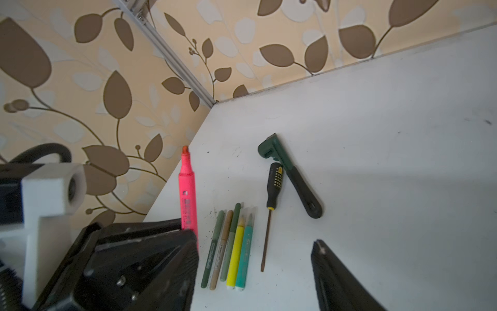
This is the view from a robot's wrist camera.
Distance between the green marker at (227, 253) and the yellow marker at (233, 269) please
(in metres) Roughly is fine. 0.03 meters
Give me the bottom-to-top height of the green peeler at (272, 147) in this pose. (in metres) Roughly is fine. 0.02 meters
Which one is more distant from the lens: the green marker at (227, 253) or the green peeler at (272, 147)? the green peeler
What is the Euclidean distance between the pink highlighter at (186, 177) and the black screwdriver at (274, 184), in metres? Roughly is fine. 0.22 meters
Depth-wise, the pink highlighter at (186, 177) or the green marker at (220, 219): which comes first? the pink highlighter
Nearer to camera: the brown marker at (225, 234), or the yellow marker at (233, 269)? the yellow marker
